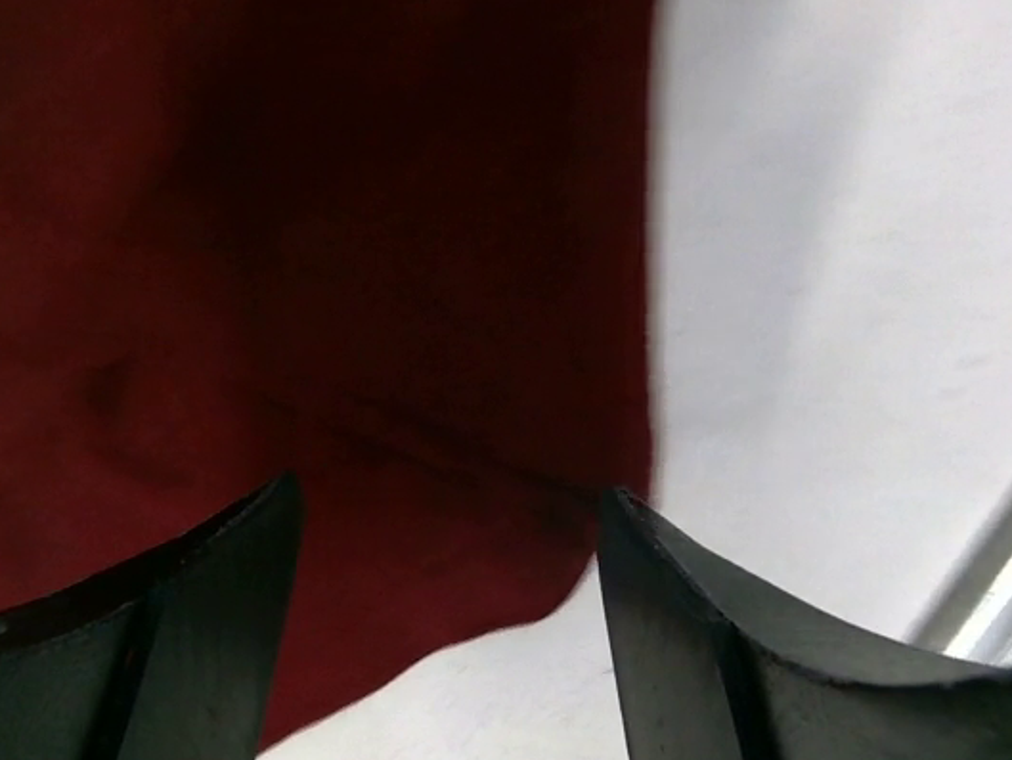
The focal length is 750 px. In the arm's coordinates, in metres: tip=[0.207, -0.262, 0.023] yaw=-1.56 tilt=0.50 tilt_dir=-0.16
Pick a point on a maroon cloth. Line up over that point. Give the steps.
Maroon cloth: at (226, 215)
Going straight down, the gripper lands at: (445, 470)
Gap right in the image ≈ -0.039 m
Gap up in the image ≈ 0.054 m
Image right, in the arm's axes = (cos(yaw), sin(yaw)) = (cos(-1.56), sin(-1.56)) = (0.011, -1.000)
Image up, in the arm's axes = (-sin(yaw), cos(yaw)) = (1.000, 0.011)
Move = gap right · image right + gap up · image up = -0.039 · (0.011, -1.000) + 0.054 · (1.000, 0.011) = (0.054, 0.040) m
Goal = tip + move = (0.207, -0.262) + (0.054, 0.040) = (0.261, -0.222) m
Distance to move = √(0.054² + 0.040²) = 0.067 m
Lined up already (within 0.02 m)? 0.067 ≥ 0.02, so no
